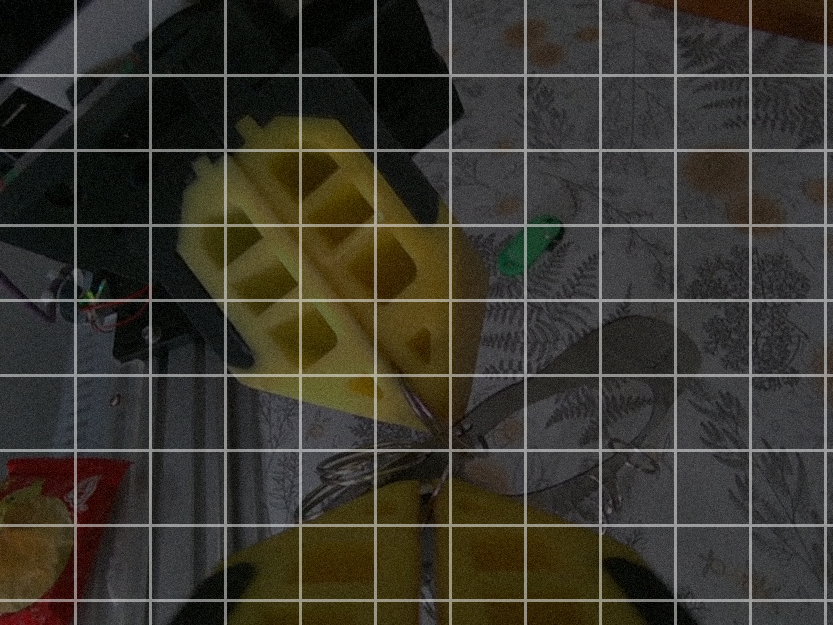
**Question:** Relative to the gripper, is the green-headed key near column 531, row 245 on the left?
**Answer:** No

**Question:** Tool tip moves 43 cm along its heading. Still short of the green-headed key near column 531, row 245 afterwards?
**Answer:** No

